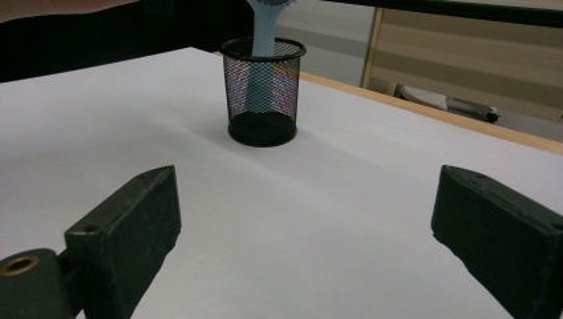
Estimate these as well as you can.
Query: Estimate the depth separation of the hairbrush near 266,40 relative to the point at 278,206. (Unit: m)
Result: Looks like 0.064 meters.
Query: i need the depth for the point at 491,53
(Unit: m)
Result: 1.145 meters, roughly.
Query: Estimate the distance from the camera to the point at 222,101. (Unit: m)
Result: Approximately 0.416 meters.
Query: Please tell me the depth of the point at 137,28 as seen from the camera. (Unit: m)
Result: It's roughly 1.032 meters from the lens.
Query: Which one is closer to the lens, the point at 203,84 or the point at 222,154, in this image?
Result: Pretty sure it's the point at 222,154.
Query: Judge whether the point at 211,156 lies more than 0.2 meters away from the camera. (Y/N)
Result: Y.
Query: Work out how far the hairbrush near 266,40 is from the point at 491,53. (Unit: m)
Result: Around 1.238 meters.
